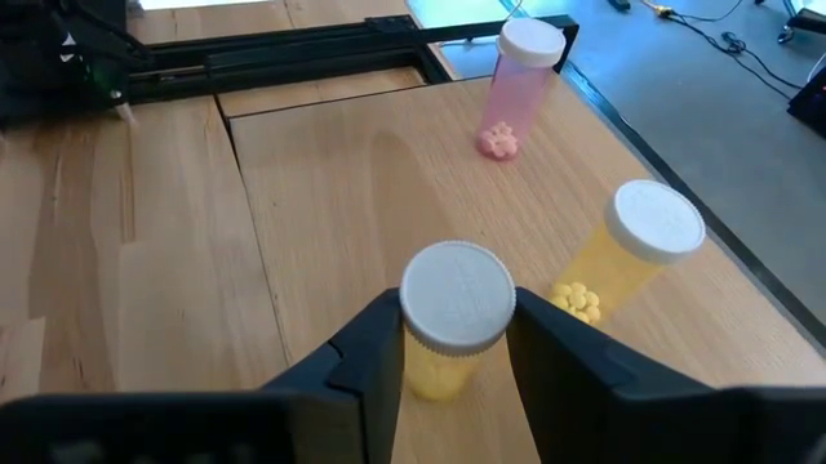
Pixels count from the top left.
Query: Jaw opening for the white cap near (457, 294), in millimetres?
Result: 26 mm
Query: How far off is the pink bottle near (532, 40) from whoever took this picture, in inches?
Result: 6.6 in
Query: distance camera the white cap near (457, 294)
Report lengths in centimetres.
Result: 9.6 cm
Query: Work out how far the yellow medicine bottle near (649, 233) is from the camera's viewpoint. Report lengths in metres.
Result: 0.114 m
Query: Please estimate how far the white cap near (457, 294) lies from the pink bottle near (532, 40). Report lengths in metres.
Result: 0.123 m
